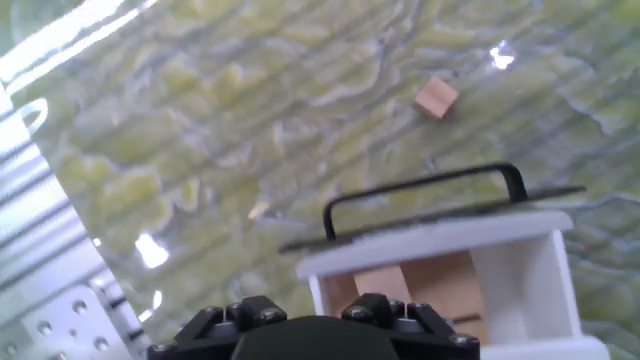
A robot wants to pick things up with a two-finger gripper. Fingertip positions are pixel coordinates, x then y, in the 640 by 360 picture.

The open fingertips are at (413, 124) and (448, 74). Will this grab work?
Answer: Yes

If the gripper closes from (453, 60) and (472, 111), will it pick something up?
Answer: No

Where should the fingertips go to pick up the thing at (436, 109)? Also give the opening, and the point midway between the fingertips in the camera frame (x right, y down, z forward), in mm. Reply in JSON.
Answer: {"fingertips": [[411, 84], [453, 116]], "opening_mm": 52, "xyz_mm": [110, -75, 454]}

